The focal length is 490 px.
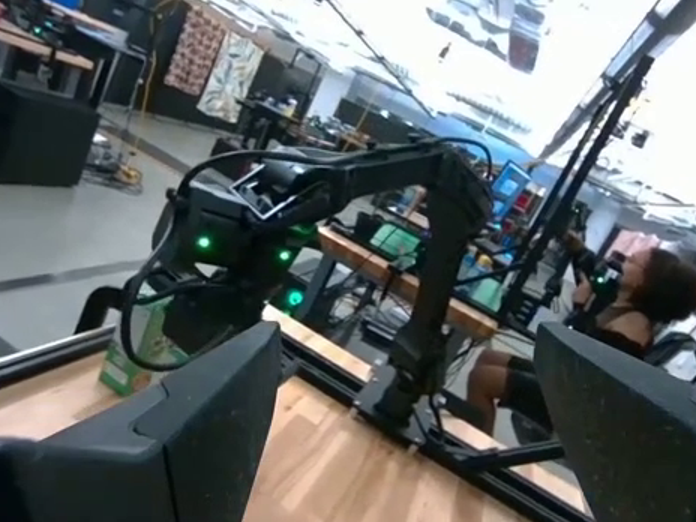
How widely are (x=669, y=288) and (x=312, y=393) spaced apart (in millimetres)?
1386

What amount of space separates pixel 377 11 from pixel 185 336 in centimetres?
542.8

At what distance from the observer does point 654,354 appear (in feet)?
5.840

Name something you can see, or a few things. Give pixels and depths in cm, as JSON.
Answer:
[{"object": "seated person", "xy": [621, 312], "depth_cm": 165.6}]

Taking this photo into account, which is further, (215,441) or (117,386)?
(117,386)

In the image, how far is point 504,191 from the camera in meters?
3.044

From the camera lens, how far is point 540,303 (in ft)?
8.163

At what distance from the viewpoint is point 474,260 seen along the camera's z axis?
2038 millimetres

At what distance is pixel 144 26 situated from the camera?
4.064 meters

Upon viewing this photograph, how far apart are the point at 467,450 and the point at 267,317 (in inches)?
17.00

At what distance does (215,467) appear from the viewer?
72 mm

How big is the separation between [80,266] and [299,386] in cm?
225.2

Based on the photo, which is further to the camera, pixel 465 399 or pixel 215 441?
pixel 465 399

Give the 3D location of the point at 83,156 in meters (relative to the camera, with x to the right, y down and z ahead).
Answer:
(-1.807, -0.714, 3.394)

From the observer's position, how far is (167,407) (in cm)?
6.8

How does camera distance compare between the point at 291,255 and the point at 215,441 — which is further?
the point at 291,255

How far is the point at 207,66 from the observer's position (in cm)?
502.9

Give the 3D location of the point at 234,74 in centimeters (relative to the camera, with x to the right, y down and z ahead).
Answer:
(-115.3, -191.5, 502.9)
